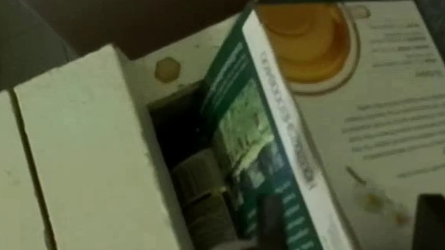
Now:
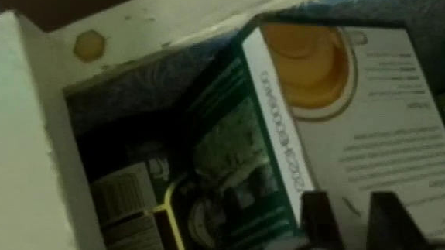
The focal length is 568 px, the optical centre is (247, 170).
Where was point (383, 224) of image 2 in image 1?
on the gripper
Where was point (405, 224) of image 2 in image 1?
on the gripper
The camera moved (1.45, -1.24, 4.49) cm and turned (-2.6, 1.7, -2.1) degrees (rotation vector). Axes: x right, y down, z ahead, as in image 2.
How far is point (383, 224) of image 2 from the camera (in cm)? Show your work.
Match in image 1: it moves with the camera, so can't triangulate
Estimated depth: about 15.8 cm
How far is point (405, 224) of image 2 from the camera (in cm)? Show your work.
Match in image 1: it moves with the camera, so can't triangulate
Estimated depth: about 14.6 cm
